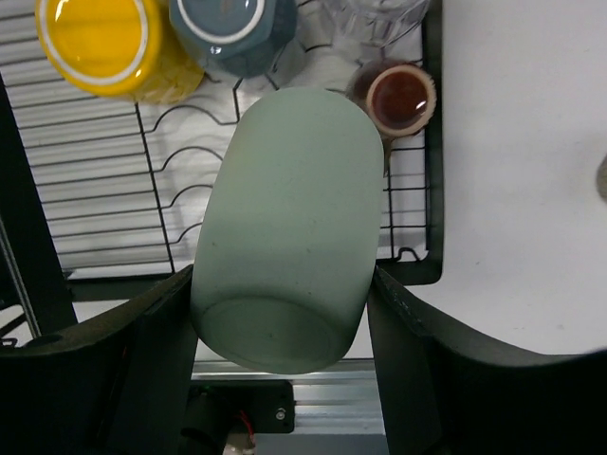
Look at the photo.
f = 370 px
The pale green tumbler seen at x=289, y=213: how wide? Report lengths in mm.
57 mm
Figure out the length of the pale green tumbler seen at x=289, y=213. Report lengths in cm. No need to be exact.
11 cm
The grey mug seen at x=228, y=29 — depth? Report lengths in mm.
198 mm
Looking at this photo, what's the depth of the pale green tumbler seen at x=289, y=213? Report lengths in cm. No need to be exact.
11 cm
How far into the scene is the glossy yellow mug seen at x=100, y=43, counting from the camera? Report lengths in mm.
229 mm
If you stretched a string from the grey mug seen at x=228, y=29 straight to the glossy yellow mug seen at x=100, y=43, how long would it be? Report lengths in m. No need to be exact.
0.09 m
